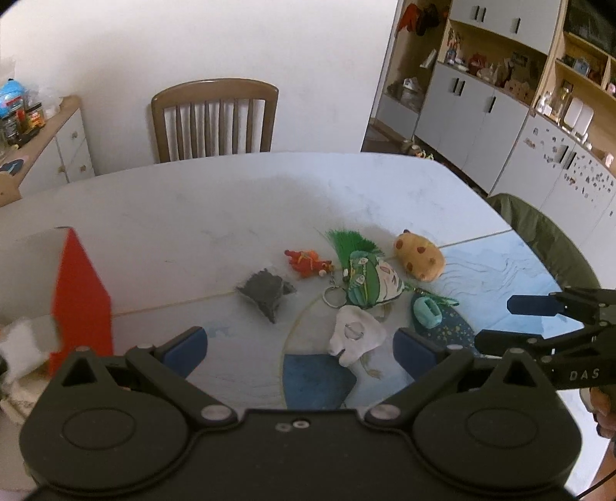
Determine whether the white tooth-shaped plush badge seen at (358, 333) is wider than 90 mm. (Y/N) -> N
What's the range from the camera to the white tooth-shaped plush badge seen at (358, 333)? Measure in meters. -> The white tooth-shaped plush badge seen at (358, 333) sits about 0.26 m away.
